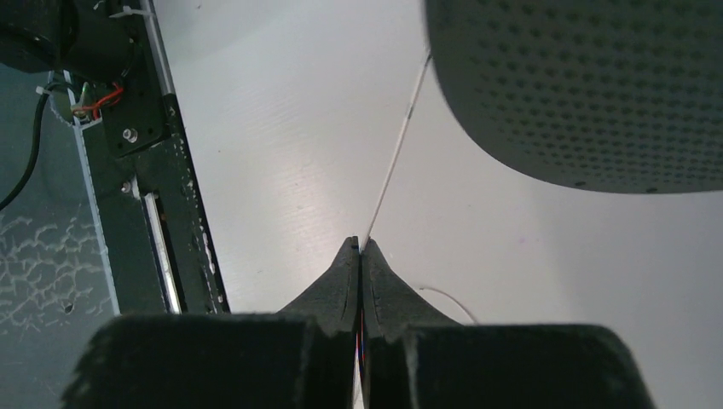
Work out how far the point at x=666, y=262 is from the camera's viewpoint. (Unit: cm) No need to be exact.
24
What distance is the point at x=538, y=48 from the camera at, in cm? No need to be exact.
7
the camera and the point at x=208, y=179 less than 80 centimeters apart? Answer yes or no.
yes
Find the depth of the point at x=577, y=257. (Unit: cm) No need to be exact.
26
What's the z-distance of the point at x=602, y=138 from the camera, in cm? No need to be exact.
10
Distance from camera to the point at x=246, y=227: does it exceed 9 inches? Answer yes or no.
yes
